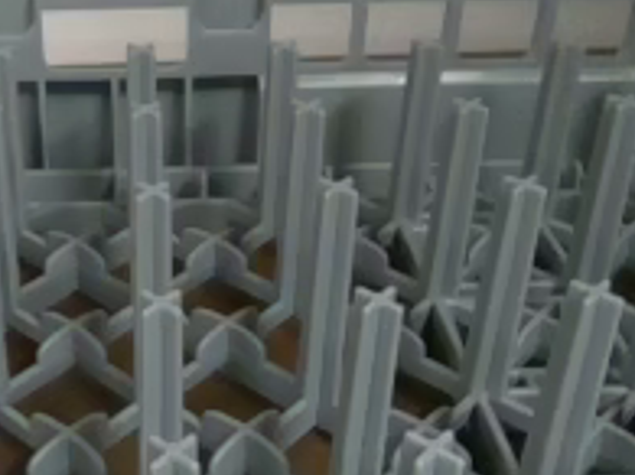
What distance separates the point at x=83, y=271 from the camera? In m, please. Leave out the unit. 0.398
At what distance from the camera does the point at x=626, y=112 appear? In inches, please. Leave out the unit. 14.7
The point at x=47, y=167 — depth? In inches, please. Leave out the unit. 18.1
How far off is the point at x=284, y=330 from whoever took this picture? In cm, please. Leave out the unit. 39.1
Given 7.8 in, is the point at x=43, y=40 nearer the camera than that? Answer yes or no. No
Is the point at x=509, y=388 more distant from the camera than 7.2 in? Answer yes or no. Yes
